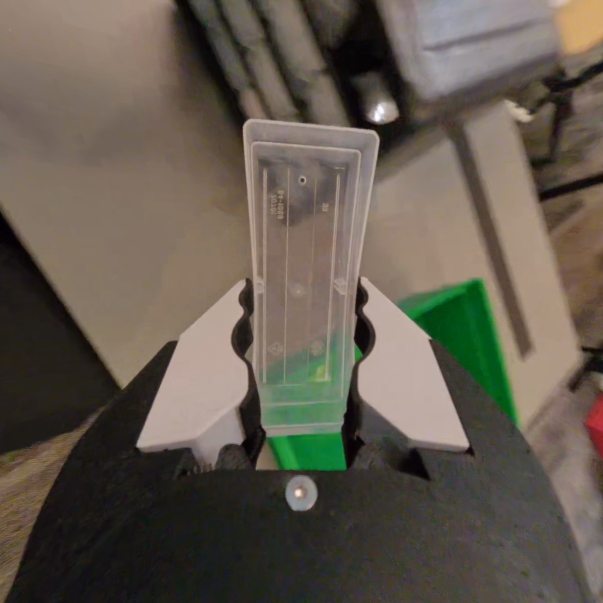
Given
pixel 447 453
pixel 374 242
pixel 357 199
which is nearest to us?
pixel 447 453

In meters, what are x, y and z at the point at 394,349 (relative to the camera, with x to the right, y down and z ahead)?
(0.030, 0.016, 0.087)

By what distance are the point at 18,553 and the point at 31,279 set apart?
1.010m

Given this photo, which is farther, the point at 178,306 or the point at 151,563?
the point at 178,306

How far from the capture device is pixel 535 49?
17.3cm

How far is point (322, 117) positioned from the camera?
0.668 ft

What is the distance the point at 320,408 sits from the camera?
14.7cm

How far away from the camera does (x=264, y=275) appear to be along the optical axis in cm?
13.5

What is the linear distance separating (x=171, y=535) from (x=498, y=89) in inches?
9.89

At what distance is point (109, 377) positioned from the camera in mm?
314

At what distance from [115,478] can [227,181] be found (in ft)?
1.023

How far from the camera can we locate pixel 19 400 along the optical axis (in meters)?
0.268

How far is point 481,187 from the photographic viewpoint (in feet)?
1.567

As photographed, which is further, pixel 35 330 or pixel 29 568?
pixel 35 330

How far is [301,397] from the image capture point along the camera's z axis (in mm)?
149

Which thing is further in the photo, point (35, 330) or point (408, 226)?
point (408, 226)

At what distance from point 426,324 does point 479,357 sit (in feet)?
0.272

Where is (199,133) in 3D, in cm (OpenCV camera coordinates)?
(-11.1, -18.4, 30.0)

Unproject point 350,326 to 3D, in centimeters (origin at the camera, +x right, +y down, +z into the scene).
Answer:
(2.6, 1.3, 14.0)

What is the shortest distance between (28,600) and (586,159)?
2997 mm

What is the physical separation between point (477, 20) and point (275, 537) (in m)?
0.244

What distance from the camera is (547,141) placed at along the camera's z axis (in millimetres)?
1734

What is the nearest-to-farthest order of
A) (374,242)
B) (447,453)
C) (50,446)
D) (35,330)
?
(447,453) < (35,330) < (374,242) < (50,446)
